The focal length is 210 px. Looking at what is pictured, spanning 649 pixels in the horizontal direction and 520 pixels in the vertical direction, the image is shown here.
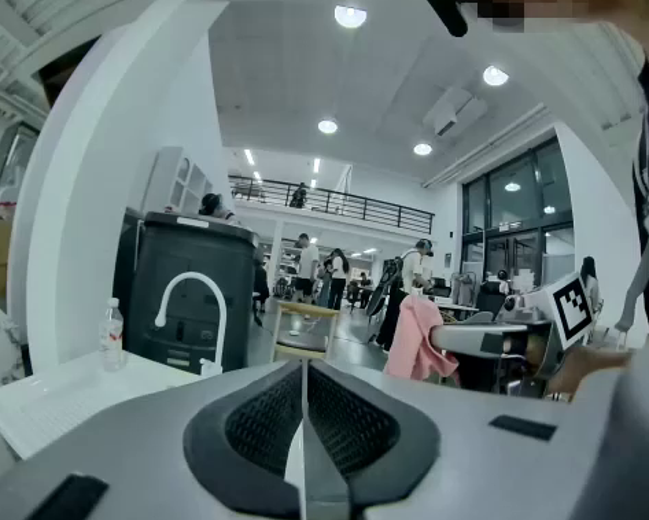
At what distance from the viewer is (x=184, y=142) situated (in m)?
2.001

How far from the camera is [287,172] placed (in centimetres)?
624.1

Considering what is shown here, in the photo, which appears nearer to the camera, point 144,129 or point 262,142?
point 144,129

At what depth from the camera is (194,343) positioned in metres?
0.743

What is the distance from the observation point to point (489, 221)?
5.115m

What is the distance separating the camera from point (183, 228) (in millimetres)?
728

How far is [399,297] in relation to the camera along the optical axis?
2593mm

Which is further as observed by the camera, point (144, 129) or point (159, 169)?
point (159, 169)

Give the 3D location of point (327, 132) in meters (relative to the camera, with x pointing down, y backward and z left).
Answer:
(-3.581, -5.275, -0.136)

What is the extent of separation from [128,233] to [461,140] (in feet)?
23.468

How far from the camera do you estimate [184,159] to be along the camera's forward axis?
1790mm

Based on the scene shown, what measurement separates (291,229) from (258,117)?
11.059ft

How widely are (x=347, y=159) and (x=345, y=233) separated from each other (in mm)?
2369

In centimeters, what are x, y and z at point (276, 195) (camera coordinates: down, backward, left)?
(-205.1, -623.9, 149.6)

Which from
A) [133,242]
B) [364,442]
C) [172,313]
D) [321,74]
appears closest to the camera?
[364,442]

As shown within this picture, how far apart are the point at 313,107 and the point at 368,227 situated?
3.850 meters

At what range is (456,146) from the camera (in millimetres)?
5128

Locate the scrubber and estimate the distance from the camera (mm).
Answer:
[416,335], 207 mm

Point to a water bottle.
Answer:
(111, 329)
